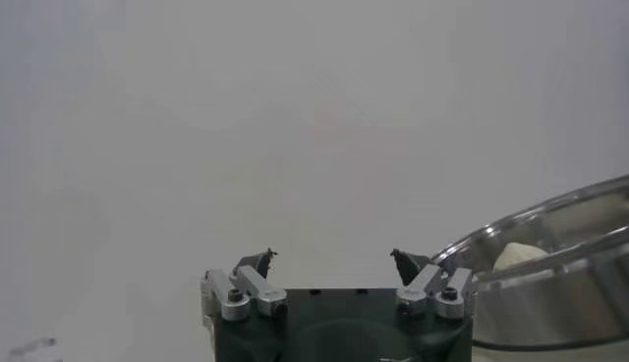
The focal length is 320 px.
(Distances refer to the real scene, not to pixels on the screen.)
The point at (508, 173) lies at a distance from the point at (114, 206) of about 81.6 cm.
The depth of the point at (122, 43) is 63.0 cm.
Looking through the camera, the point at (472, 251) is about 48.0 cm away.
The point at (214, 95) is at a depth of 64.7 cm.
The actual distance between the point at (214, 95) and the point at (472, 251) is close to 54.3 cm.
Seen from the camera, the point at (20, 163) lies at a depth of 60.4 cm.
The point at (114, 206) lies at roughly 62.5 cm from the camera.
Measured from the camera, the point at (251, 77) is 65.4 cm away.
